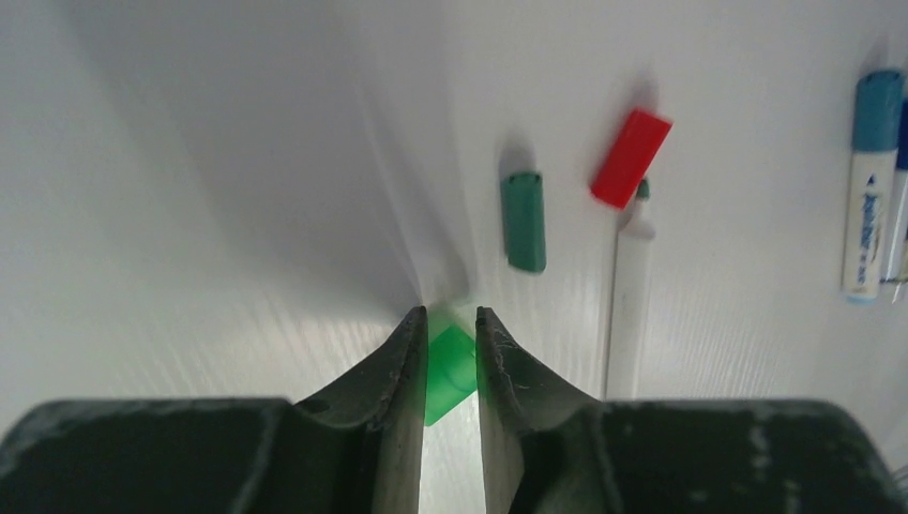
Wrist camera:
Q: Can you estimate how long the green cap is, in centimetres?
A: 3.2cm.
Q: Looking at the picture, what's the actual width of the green cap, in centimetres?
A: 1.2cm.
